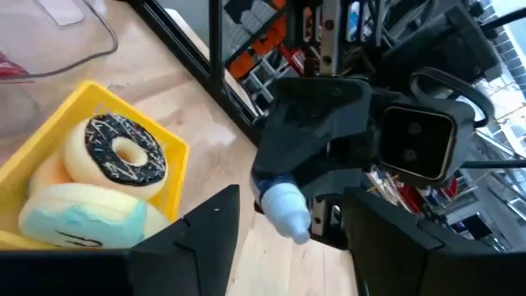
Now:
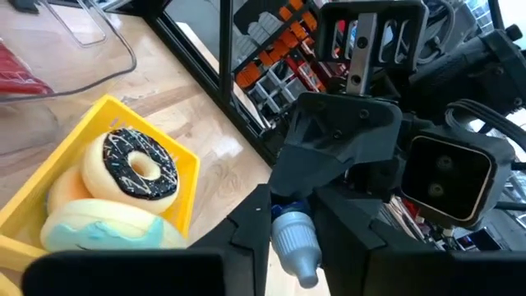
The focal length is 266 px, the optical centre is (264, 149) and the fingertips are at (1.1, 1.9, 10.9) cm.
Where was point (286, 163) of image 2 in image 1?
[269, 144]
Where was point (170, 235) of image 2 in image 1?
[154, 219]
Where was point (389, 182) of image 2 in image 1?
[367, 152]
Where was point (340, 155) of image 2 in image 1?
[318, 132]
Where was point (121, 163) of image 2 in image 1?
[104, 148]
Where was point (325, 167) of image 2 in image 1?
[305, 144]
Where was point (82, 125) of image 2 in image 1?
[62, 110]
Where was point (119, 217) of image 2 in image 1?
[100, 201]
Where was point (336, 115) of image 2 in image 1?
[312, 95]
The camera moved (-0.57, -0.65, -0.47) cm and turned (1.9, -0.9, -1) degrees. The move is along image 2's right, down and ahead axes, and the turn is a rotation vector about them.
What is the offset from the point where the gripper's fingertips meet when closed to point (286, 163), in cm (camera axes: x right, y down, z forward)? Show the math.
Match in image 1: (269, 144)
Lens distortion: small
Corrected for the turn = (269, 144) rotated by (-1.9, 0.9, 1) degrees = (273, 153)
Shift in x = 273 - 286 = -13 px
Pixels from centre = 273 - 264 = 9 px
Depth = (focal length * move right - pixels from centre * move ahead) / shift = (266 * (-0.57) - 9 * (-0.47)) / (-13) = (-151.62 - (-4.23)) / (-13) = -147.39 / (-13) = 11.3 cm
Right of the camera = (x - centre x) * depth / focal length = (286 - 264) * 11.3 / 266 = 0.9 cm
Down from the camera = (y - centre y) * depth / focal length = (163 - 149) * 11.3 / 266 = 0.6 cm
Offset = (right, down, depth) - fingertips = (0.9, 0.6, 11.3) - (1.1, 1.9, 10.9) = (-0.2, -1.3, 0.4) cm
Between the fingers? maybe
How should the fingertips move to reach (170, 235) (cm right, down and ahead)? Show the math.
Match in image 1: (154, 219)
Lens distortion: small
Corrected for the turn = (154, 219) rotated by (-1.9, 0.9, 1) degrees = (157, 226)
Shift in x = 157 - 170 = -13 px
Pixels from centre = 157 - 264 = -107 px
Depth = (focal length * move right - pixels from centre * move ahead) / shift = (266 * (-0.57) - (-107) * (-0.47)) / (-13) = (-151.62 - 50.29) / (-13) = -201.91 / (-13) = 15.5 cm
Right of the camera = (x - centre x) * depth / focal length = (170 - 264) * 15.5 / 266 = -5.5 cm
Down from the camera = (y - centre y) * depth / focal length = (235 - 149) * 15.5 / 266 = 5.0 cm
Offset = (right, down, depth) - fingertips = (-5.5, 5.0, 15.5) - (1.1, 1.9, 10.9) = (-6.6, 3.1, 4.6) cm
Between the fingers? no
